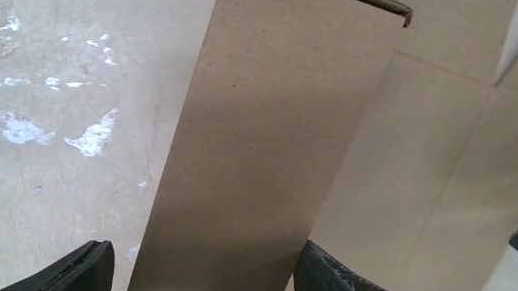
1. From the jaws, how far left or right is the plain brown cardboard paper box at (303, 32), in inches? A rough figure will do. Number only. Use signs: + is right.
1
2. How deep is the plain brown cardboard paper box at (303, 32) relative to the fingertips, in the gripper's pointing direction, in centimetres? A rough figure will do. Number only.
2
